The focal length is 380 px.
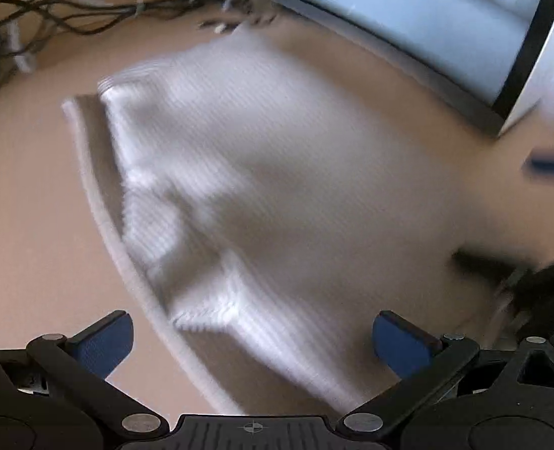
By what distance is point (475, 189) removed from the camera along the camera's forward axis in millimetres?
296

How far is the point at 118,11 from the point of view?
0.39 meters

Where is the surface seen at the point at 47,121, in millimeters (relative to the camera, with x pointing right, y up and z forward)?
(-193, 89, 272)

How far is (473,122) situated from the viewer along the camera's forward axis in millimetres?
341

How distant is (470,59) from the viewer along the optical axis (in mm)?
306

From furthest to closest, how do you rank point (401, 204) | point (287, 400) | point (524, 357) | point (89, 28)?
1. point (89, 28)
2. point (401, 204)
3. point (287, 400)
4. point (524, 357)

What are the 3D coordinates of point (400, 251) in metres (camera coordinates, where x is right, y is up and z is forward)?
(0.067, -0.014, 0.199)

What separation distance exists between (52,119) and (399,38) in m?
0.35

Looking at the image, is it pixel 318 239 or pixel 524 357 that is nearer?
pixel 524 357

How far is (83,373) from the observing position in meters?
0.07

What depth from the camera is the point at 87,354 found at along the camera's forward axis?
9.7cm

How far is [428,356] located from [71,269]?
189 mm

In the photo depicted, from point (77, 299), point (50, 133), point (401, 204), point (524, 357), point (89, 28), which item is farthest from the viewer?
point (89, 28)

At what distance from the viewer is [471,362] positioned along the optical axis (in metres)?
0.08

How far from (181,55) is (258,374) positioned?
22.7 centimetres

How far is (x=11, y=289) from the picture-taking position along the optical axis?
0.18m

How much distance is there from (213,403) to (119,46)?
0.38 m

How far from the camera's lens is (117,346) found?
11.6cm

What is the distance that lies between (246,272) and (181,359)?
53mm

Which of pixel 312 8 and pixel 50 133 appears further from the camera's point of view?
pixel 312 8

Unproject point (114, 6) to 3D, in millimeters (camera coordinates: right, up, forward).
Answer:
(-196, 273, 382)

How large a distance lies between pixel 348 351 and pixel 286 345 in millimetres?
28

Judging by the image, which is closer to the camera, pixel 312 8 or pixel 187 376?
pixel 187 376
